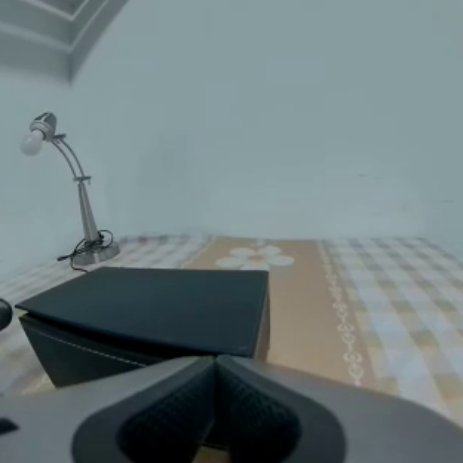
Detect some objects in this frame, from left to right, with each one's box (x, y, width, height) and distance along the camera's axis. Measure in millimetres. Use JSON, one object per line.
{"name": "black box", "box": [16, 269, 253, 117], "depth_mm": 125}
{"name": "silver desk lamp", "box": [21, 113, 99, 156], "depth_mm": 617}

